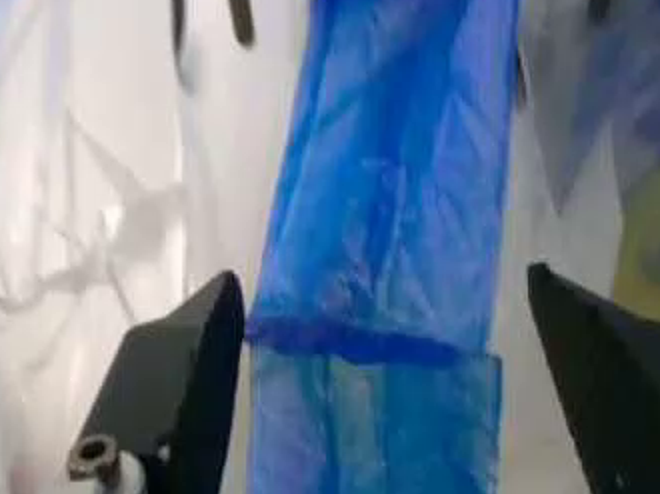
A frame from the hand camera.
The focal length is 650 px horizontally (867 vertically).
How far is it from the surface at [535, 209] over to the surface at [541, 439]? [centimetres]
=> 7.7
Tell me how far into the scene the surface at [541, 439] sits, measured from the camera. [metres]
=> 0.262
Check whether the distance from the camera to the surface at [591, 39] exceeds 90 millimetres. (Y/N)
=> Y
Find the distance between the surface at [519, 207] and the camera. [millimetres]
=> 234
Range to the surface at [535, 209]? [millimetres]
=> 232
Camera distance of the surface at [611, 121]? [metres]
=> 0.218
